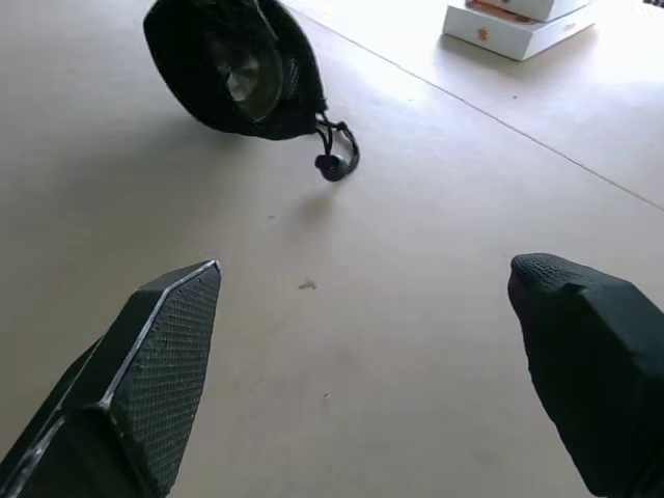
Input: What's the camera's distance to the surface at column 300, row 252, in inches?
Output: 8.5
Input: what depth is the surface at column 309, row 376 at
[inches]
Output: 6.5
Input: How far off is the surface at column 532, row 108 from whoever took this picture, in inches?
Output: 12.9
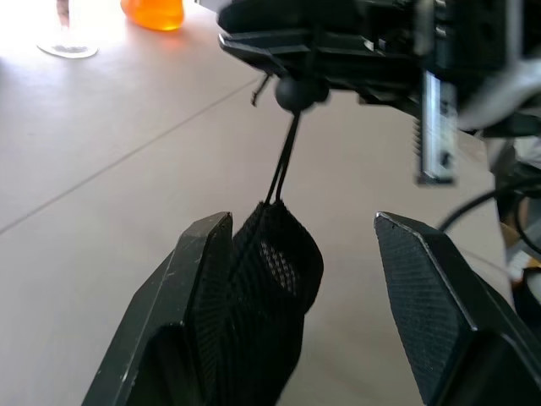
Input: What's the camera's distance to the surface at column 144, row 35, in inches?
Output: 19.9
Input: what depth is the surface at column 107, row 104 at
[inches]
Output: 13.8
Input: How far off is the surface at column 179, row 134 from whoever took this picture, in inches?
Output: 13.7
